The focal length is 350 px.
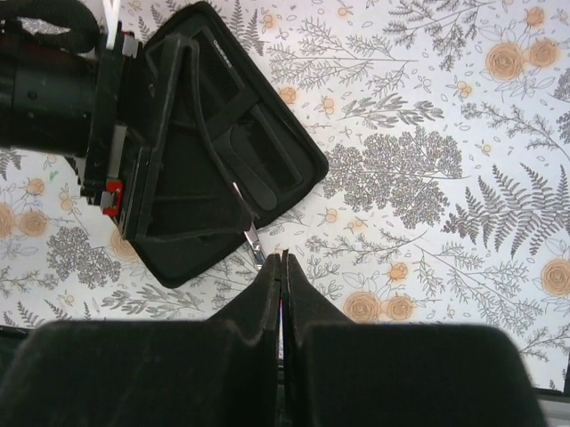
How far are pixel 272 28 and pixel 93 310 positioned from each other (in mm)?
356

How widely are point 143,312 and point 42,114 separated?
260 millimetres

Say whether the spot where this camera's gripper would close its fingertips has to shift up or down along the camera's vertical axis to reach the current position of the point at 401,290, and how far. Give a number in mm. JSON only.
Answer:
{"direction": "down", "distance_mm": 59}

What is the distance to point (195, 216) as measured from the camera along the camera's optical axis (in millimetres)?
201

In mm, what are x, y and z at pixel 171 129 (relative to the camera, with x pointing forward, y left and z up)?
(173, 56, 44)

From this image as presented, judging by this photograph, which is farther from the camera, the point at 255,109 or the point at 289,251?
the point at 289,251

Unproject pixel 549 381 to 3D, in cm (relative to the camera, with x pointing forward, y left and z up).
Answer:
(37.6, -28.7, -17.8)

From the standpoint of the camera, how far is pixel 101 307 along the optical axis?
0.376m

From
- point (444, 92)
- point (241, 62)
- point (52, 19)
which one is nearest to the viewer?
point (52, 19)

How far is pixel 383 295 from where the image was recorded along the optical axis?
1.226 feet

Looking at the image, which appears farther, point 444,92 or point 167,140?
point 444,92

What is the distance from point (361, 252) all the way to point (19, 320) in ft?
1.240

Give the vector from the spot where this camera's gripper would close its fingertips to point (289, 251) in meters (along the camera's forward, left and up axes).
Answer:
(0.223, -0.006, -0.017)

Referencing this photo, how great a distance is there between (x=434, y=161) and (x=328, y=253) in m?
0.148

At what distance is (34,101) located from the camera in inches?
6.52

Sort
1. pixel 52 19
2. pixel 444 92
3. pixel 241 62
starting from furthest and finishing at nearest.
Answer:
pixel 444 92
pixel 241 62
pixel 52 19

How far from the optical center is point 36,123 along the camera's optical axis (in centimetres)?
17.0

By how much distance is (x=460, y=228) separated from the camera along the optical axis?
1.216 feet

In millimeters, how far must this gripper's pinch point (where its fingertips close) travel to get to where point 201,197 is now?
74

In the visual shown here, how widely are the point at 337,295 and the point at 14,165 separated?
37.2 cm

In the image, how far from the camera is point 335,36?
0.365 meters

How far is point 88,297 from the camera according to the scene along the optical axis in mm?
375

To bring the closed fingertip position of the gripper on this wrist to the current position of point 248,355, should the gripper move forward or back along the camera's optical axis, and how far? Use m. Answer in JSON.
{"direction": "back", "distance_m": 0.105}

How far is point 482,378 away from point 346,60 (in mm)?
383

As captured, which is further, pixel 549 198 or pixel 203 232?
pixel 549 198

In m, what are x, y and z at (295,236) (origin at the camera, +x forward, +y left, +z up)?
(0.372, -0.010, -0.020)

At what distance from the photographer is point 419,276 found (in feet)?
1.223
